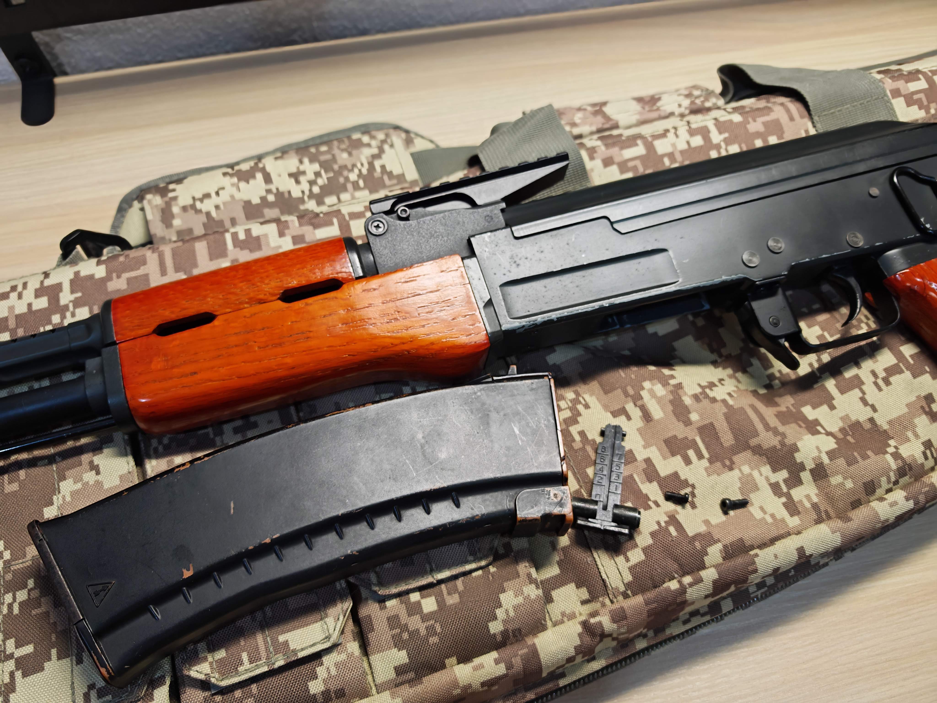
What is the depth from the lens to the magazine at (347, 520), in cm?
27.6
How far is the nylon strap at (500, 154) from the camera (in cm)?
36.1
